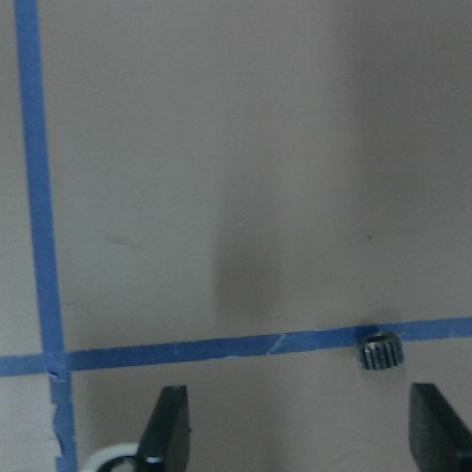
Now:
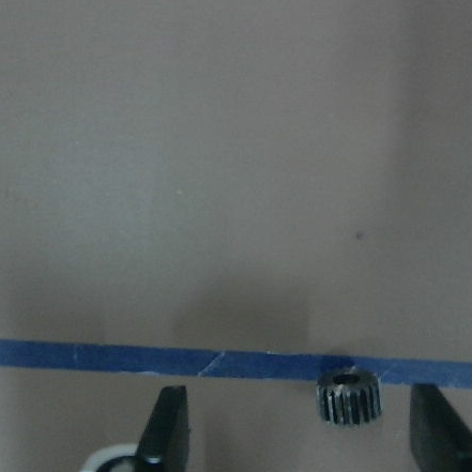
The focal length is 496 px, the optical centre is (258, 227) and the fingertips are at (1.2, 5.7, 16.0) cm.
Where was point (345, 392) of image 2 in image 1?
[377, 345]
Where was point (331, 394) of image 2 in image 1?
[368, 348]
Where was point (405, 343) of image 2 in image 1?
[413, 309]
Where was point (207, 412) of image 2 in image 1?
[274, 380]
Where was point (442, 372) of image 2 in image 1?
[443, 328]
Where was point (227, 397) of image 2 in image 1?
[290, 368]
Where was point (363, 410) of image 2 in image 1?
[392, 357]
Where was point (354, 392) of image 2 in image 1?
[384, 344]
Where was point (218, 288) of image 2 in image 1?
[274, 287]
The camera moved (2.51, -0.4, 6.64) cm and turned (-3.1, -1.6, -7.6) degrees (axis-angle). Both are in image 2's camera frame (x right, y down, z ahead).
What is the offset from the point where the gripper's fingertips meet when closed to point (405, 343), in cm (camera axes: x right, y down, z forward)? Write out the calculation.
Match in image 1: (413, 309)
Lens distortion: small
Without the rotation = (413, 309) rotated by (3.1, 1.6, 7.6) degrees = (416, 303)
Parallax in y = 303 - 343 = -40 px
Pixels from centre = 303 - 227 = 76 px
Depth = (focal length × move down - pixels from centre × move ahead) / parallax = (496 × (-0.4) - 76 × 6.64) / (-40) = (-198.4 - 504.64) / (-40) = -703.04 / (-40) = 17.6 cm
Right of the camera = (x - centre x) × depth / focal length = (405 - 258) × 17.6 / 496 = 5.2 cm
Down from the camera = (y - centre y) × depth / focal length = (343 - 227) × 17.6 / 496 = 4.1 cm
Offset = (right, down, depth) - fingertips = (5.2, 4.1, 17.6) - (1.2, 5.7, 16.0) = (4.0, -1.6, 1.6) cm
Between the fingers? no
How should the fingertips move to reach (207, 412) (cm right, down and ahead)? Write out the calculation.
Match in image 1: (274, 380)
Lens distortion: small
Without the rotation = (274, 380) rotated by (3.1, 1.6, 7.6) degrees = (269, 353)
Parallax in x = 269 - 207 = 62 px
Pixels from centre = 269 - 258 = 11 px
Depth = (focal length × move right - pixels from centre × move ahead) / parallax = (496 × 2.51 - 11 × 6.64) / 62 = (1244.96 - 73.04) / 62 = 1171.92 / 62 = 18.9 cm
Right of the camera = (x - centre x) × depth / focal length = (207 - 258) × 18.9 / 496 = -1.9 cm
Down from the camera = (y - centre y) × depth / focal length = (412 - 227) × 18.9 / 496 = 7.0 cm
Offset = (right, down, depth) - fingertips = (-1.9, 7.0, 18.9) - (1.2, 5.7, 16.0) = (-3.1, 1.3, 2.9) cm
Between the fingers? no
